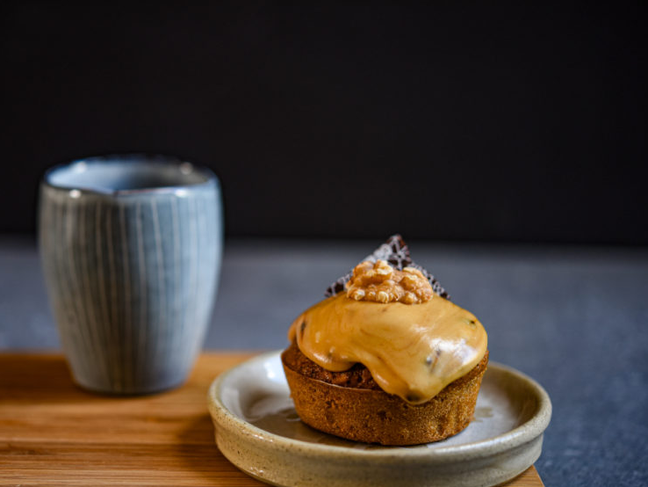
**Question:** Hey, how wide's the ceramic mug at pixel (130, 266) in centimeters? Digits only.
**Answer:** 7.2

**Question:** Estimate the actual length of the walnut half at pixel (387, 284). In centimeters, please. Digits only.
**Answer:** 3.1

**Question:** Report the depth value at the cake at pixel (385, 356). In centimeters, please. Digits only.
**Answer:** 44.2

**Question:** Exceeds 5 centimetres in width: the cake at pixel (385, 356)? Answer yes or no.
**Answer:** yes

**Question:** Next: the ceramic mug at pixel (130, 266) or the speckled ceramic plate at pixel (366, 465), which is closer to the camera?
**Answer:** speckled ceramic plate

